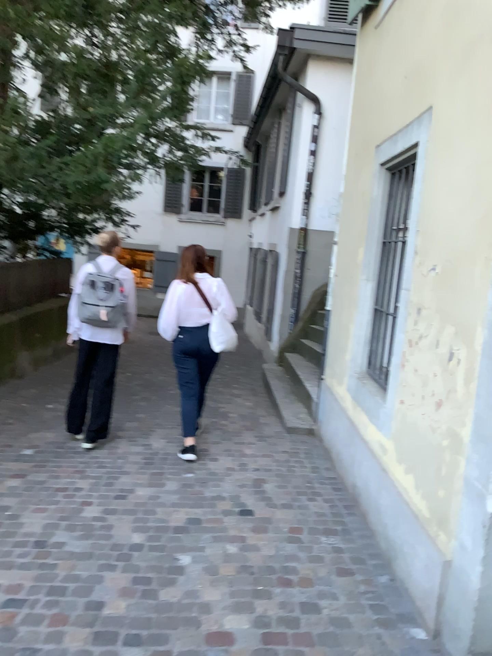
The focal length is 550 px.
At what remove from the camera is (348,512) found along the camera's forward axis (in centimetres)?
329

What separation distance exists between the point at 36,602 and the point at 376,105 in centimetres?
352

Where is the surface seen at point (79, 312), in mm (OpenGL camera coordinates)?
(-1274, 63, -4195)

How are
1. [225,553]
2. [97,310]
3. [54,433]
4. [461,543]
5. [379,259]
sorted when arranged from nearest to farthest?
[461,543], [225,553], [379,259], [97,310], [54,433]

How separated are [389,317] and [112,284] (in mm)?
2167

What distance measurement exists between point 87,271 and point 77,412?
1127 millimetres

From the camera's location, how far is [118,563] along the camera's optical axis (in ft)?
8.67

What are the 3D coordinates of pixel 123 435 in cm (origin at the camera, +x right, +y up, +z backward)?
(-103, -96, -458)

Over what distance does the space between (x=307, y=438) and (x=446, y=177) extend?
293 centimetres

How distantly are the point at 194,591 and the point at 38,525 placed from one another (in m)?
1.07

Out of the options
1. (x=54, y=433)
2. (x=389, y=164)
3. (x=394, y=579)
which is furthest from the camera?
(x=54, y=433)

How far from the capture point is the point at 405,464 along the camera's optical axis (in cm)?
267

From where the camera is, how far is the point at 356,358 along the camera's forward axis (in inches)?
151

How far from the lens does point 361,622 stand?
7.48 feet

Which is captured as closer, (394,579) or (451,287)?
(451,287)

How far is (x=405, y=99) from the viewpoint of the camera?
3.05 m

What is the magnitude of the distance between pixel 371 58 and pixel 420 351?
2.56 metres

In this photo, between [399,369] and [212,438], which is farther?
[212,438]

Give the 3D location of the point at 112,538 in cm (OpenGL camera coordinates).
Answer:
(-70, -115, -288)

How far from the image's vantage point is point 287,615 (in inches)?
90.9

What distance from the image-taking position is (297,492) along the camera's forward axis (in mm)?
3588

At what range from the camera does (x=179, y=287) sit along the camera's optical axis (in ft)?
13.8

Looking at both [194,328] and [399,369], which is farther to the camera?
[194,328]
